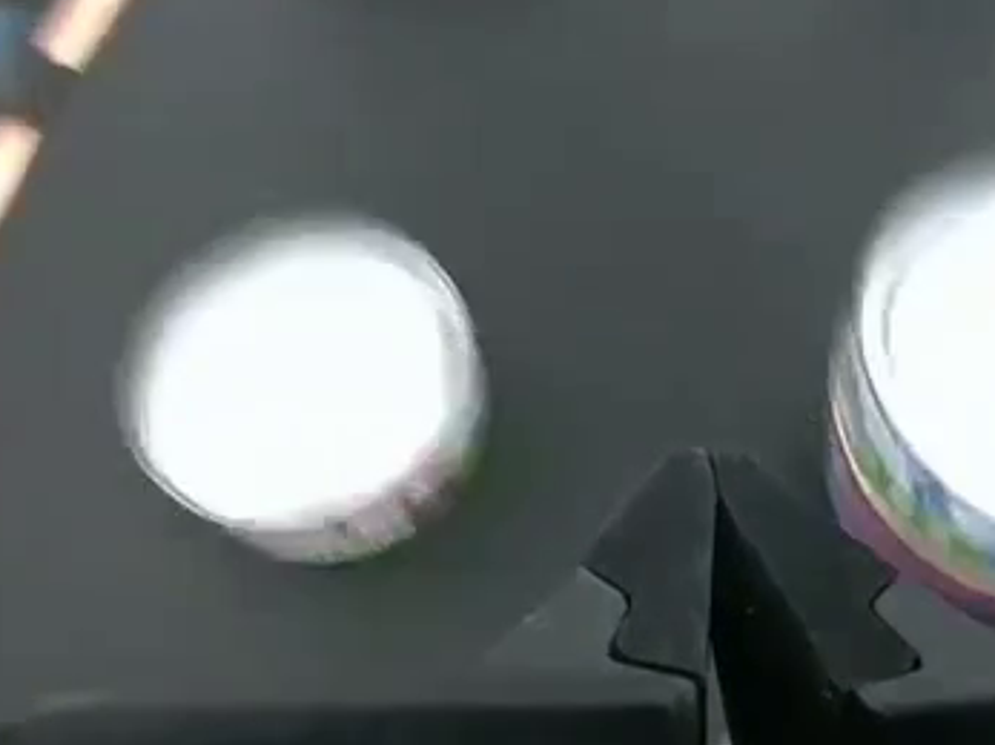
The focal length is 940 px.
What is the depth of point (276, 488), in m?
0.219
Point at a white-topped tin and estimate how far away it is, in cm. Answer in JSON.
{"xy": [299, 396], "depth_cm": 23.2}
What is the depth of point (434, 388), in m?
0.230
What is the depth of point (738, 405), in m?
0.261
